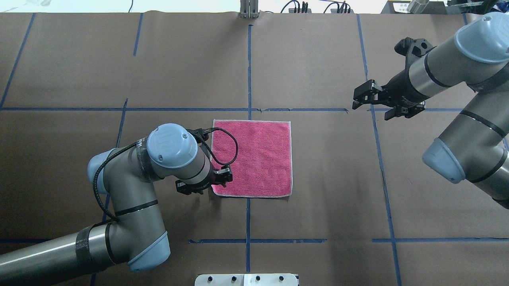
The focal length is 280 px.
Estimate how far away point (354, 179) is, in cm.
82.1
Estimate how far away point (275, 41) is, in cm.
99.5
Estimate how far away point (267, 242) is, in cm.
75.8
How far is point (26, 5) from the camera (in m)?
1.176
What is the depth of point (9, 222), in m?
0.764
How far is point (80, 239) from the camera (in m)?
0.470
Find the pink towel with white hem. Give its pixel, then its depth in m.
(261, 167), 0.829 m
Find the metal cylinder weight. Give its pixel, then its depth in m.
(415, 6), 1.079 m
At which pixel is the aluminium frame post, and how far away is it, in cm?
(249, 8), 98.9 cm
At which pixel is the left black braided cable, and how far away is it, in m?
(103, 212), 0.781 m
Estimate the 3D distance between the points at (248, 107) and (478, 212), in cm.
73.8
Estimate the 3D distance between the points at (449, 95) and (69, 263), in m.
1.116
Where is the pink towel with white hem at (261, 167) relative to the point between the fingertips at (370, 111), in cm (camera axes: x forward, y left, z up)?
12.4, 27.1, -15.2
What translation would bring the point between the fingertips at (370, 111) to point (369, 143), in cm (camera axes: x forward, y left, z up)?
15.4, -6.2, -8.1
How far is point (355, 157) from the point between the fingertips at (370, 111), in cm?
18.9
